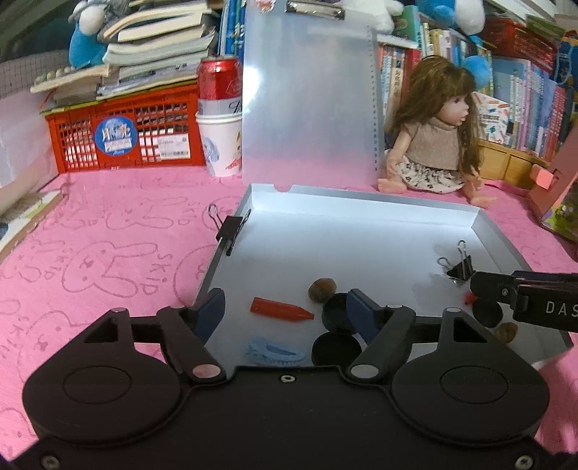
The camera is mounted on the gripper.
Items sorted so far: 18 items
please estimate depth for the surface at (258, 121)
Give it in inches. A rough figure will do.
15 inches

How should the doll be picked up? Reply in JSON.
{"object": "doll", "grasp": "around the torso", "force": "gentle", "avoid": "pulling the hair"}

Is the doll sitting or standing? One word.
Sitting

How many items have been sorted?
So far, 18 items have been sorted.

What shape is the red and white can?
An upright cylinder

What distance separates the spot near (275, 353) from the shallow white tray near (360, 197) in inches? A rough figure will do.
8 inches

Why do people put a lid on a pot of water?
To make it boil faster

